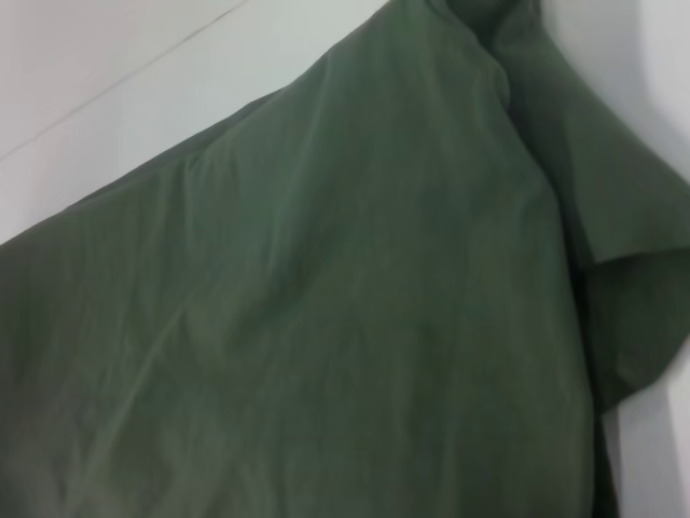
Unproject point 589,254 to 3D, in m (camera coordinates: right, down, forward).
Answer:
(0.074, -0.002, 0.205)

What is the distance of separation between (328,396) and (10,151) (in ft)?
1.549

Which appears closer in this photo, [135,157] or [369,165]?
[369,165]

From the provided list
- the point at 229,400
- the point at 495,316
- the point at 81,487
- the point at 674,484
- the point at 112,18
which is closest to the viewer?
the point at 674,484

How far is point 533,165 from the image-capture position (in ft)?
0.696

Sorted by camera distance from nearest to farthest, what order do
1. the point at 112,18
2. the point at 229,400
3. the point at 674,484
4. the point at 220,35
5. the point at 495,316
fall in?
the point at 674,484
the point at 495,316
the point at 229,400
the point at 220,35
the point at 112,18

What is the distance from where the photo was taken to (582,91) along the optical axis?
213 millimetres

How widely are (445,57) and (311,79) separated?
0.077 meters

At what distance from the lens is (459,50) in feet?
0.699

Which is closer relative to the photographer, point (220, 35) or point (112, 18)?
point (220, 35)

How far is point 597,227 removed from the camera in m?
0.203

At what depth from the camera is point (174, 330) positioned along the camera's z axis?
13.49 inches

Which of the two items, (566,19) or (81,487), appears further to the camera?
(81,487)

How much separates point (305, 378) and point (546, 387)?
103 millimetres

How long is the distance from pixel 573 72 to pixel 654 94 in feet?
0.094

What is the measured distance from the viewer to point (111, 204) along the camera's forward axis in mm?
417

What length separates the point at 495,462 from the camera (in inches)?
8.20

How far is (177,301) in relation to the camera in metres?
0.349

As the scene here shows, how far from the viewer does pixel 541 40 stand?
0.220m

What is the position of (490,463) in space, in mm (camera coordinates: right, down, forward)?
(44, 64, 209)

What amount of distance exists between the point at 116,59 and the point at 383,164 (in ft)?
1.120

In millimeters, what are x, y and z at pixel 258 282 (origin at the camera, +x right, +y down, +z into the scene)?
(-44, 10, 305)

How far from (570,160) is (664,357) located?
66mm
